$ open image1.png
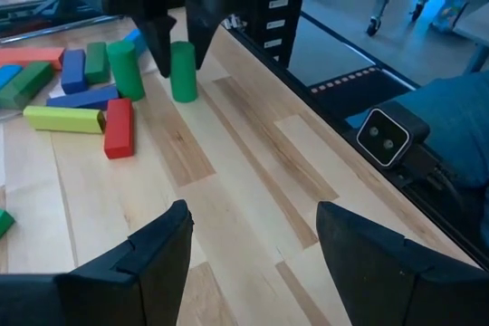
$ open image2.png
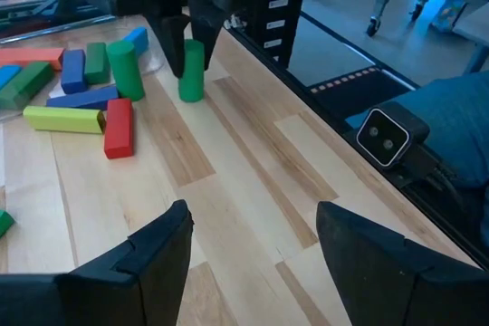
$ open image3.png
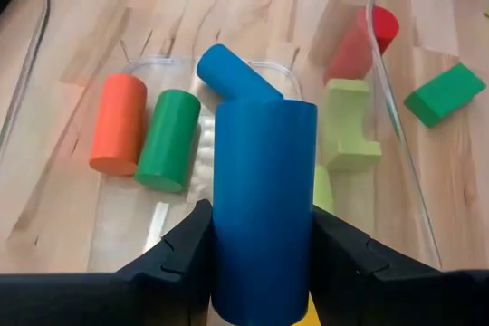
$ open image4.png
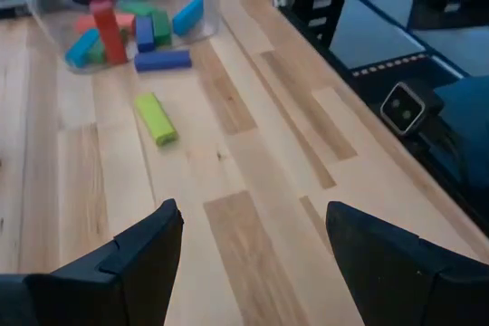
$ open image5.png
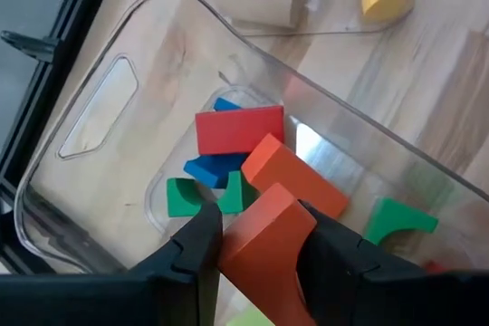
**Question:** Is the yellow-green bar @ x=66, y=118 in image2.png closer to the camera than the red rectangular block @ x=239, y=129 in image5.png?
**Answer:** no

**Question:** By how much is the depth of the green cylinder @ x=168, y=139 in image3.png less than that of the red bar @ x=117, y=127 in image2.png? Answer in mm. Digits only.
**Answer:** 112

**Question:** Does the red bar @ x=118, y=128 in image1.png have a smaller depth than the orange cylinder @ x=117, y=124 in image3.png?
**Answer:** no

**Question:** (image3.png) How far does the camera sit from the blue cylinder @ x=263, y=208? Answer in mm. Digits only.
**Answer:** 76

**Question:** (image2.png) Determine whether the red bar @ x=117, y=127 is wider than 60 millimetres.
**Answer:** no

